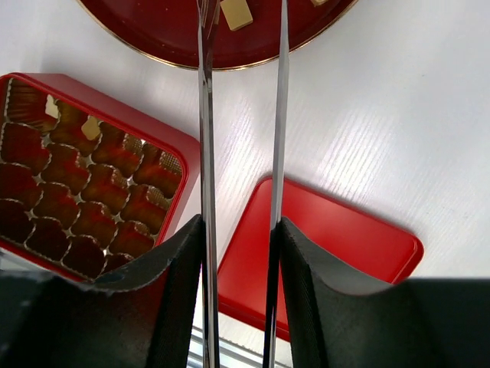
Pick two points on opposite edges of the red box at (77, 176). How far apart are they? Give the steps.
Real size ≈ 19.0 cm
Edges: (39, 265), (111, 98)
Apparent size = √((111 − 39)² + (265 − 98)²) = 182 px
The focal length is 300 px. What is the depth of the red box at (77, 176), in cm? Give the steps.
Distance = focal length × real size / apparent size = 300 × 19.0 / 182 = 31.3 cm
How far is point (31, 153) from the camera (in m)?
0.298
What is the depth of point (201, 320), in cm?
37.9
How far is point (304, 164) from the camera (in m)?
0.297
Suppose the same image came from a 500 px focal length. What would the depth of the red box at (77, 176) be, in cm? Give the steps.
Distance = focal length × real size / apparent size = 500 × 19.0 / 182 = 52.2 cm
